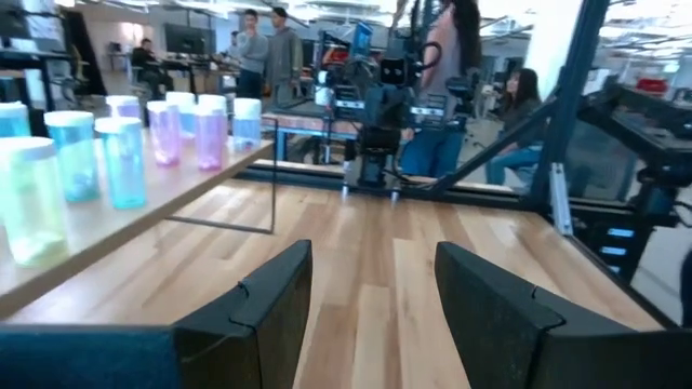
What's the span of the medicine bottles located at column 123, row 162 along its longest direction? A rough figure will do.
6 centimeters
